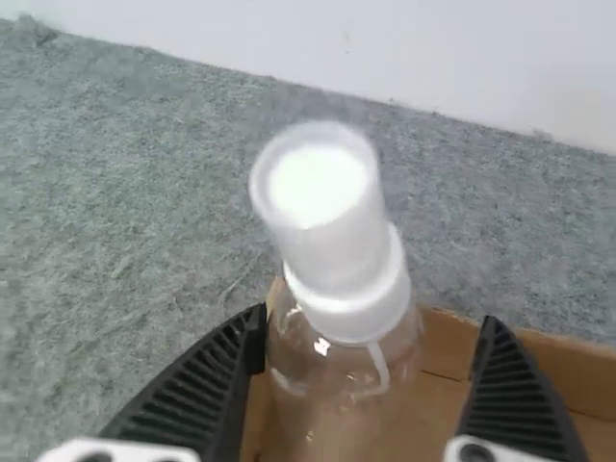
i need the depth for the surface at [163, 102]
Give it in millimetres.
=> That's 356 millimetres.
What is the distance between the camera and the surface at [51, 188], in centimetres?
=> Around 30.4 centimetres.
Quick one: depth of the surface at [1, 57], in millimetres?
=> 396 millimetres or so.
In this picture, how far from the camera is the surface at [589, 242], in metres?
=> Close to 0.276 metres.
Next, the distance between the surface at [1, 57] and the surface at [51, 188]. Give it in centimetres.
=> I get 19.0 centimetres.
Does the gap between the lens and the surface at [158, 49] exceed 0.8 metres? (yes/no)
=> No.
